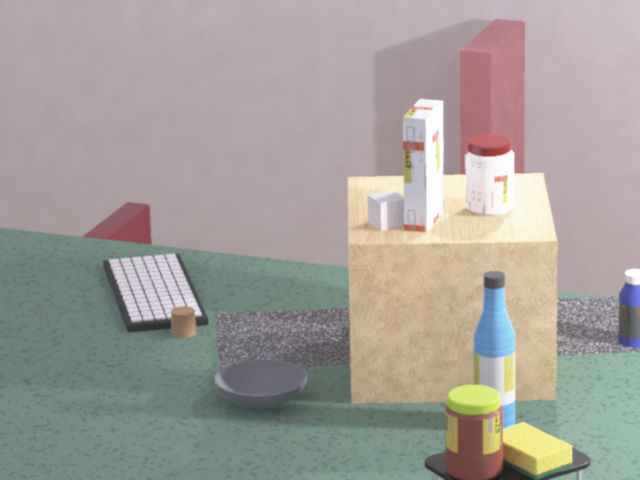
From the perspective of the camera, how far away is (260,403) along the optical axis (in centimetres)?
409.0

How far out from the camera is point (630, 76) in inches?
260.14

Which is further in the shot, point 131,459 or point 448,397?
point 131,459

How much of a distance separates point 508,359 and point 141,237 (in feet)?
6.343

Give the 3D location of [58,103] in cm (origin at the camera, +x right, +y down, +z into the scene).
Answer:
(-67.6, -35.3, 723.2)

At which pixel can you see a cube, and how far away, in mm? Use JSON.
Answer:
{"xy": [385, 210], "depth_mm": 4098}

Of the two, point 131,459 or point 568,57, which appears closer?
point 131,459

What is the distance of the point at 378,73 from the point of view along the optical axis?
6.855 meters

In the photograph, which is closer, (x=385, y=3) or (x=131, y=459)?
(x=131, y=459)

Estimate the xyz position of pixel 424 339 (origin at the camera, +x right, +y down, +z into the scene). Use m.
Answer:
(0.153, 0.146, 4.103)

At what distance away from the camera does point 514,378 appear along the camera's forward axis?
402.8 centimetres

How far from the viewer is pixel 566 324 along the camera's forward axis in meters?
4.412

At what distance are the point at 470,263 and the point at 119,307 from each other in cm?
70.0

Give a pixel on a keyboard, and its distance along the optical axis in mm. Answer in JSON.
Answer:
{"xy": [152, 291], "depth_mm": 4541}

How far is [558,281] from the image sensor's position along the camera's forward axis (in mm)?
6858

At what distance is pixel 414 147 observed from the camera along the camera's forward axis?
4055 millimetres

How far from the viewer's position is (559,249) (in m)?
6.828

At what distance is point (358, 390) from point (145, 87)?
3088mm

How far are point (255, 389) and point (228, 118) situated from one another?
2.921 metres
